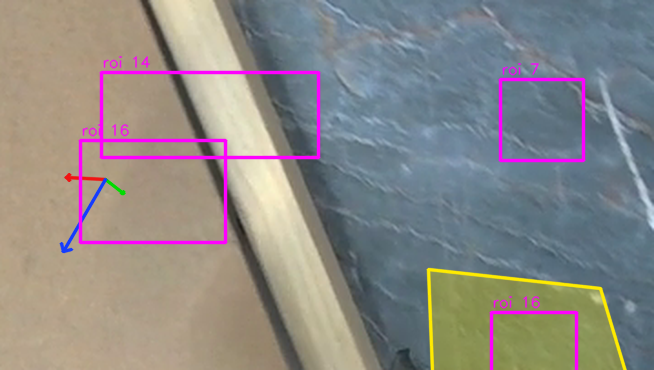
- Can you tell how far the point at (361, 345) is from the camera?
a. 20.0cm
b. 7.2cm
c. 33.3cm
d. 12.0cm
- a.
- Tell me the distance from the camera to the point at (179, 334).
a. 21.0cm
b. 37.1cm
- a.
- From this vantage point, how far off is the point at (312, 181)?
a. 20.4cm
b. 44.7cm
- a.
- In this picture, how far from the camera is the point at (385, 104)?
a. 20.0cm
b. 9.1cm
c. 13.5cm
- a.
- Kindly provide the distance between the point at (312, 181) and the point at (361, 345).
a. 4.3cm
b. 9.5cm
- a.
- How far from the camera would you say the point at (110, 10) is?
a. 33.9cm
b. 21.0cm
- b.
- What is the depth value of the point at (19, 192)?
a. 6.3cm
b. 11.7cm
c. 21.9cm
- c.
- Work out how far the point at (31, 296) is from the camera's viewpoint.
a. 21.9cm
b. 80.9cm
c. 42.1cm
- a.
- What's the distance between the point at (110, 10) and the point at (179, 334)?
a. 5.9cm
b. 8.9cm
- b.
